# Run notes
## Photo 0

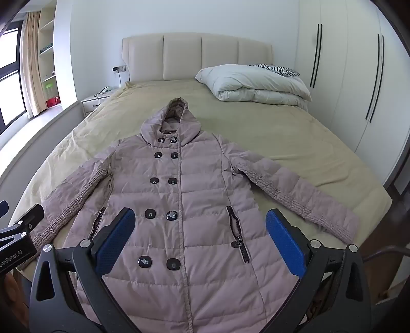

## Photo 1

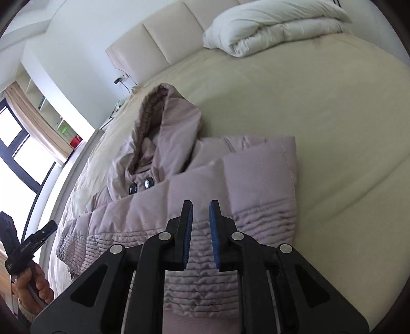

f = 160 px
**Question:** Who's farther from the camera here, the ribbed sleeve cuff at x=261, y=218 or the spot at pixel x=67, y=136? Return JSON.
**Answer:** {"answer": "spot at pixel x=67, y=136"}

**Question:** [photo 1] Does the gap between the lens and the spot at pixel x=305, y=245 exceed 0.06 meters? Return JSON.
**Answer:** {"answer": true}

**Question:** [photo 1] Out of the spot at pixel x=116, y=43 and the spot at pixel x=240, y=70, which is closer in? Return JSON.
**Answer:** {"answer": "spot at pixel x=240, y=70"}

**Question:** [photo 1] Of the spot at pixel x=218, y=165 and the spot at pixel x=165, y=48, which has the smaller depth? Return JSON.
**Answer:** {"answer": "spot at pixel x=218, y=165"}

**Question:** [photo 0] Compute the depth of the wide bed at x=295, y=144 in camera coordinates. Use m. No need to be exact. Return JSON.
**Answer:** {"answer_m": 0.64}

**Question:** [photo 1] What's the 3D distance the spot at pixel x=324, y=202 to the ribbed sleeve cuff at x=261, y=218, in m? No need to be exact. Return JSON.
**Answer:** {"answer_m": 0.08}

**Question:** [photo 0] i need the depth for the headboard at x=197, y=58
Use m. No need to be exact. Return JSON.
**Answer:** {"answer_m": 1.53}

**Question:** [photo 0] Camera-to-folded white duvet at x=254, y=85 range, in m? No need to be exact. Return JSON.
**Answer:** {"answer_m": 1.02}

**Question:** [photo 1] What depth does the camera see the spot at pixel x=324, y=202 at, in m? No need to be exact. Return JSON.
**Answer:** {"answer_m": 0.13}

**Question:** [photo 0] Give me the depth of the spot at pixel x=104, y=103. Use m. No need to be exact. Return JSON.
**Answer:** {"answer_m": 1.07}

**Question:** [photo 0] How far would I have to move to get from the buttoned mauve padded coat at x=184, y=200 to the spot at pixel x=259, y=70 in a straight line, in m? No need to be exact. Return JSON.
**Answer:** {"answer_m": 1.16}

